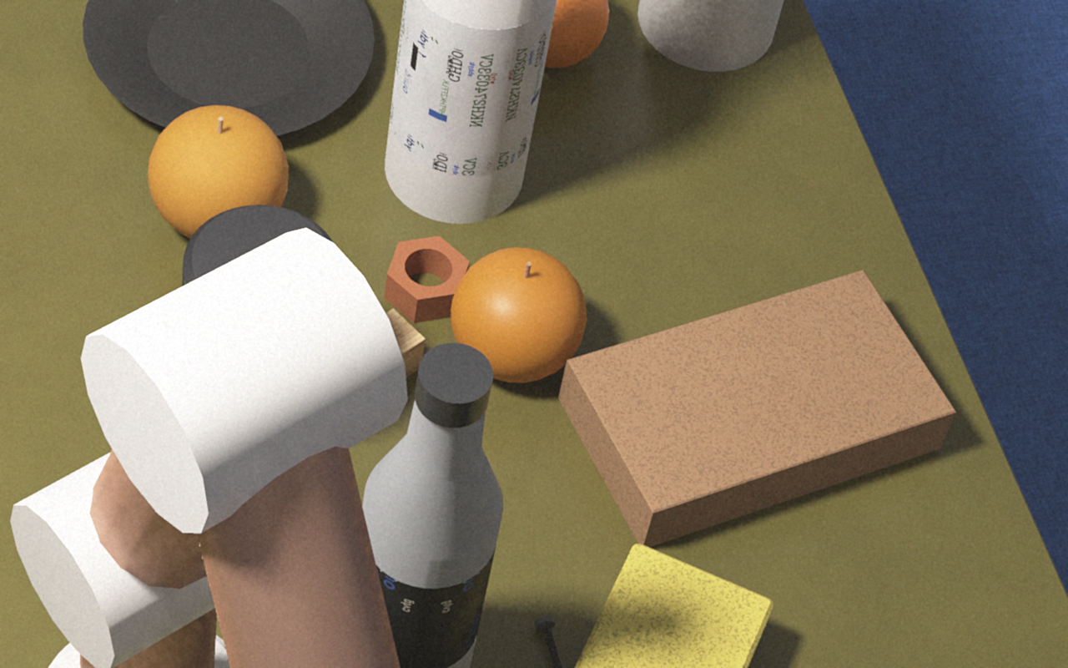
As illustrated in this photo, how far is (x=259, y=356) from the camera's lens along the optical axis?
81.1 centimetres

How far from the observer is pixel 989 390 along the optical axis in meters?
2.250

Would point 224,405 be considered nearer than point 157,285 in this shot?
Yes

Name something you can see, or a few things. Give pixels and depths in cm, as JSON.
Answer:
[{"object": "box", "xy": [753, 407], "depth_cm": 125.9}, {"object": "nut", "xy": [424, 261], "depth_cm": 132.1}]

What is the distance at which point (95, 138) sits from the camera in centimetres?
135.6

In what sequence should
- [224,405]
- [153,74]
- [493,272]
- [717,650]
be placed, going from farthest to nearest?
[153,74] → [493,272] → [717,650] → [224,405]

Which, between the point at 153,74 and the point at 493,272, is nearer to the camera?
the point at 493,272

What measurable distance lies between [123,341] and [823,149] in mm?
686

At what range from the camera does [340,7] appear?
141.7 centimetres

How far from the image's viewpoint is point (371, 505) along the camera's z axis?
1.067 m

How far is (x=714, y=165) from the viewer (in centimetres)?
140.0

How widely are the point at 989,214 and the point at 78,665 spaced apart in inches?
56.16

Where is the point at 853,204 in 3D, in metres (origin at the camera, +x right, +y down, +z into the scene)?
(0.177, -0.071, 1.396)

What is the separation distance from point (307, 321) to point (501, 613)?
0.417 metres

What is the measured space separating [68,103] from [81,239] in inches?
3.72

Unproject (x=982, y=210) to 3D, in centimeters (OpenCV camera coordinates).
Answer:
(42.4, -11.6, 237.8)

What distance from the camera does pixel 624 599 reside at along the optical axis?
1182 millimetres

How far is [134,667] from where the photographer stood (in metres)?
1.034
